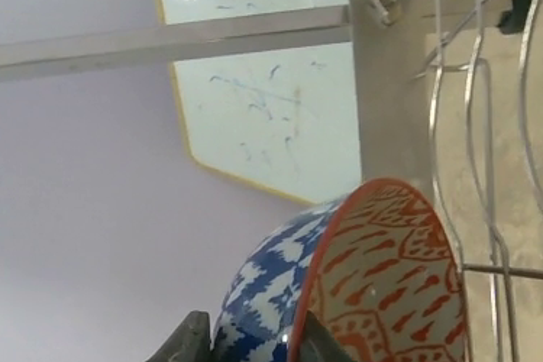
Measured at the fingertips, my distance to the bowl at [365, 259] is 2.5 inches.
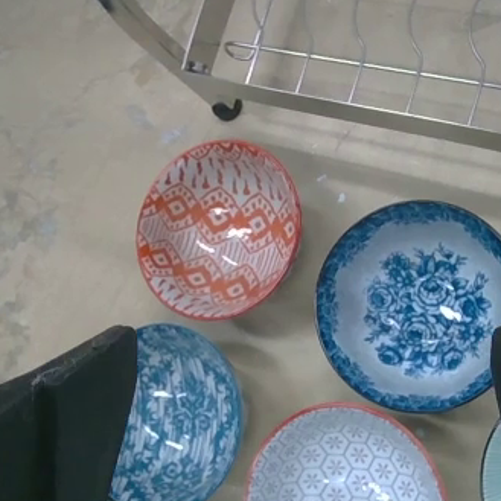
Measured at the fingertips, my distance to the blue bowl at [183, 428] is 11.8 inches.
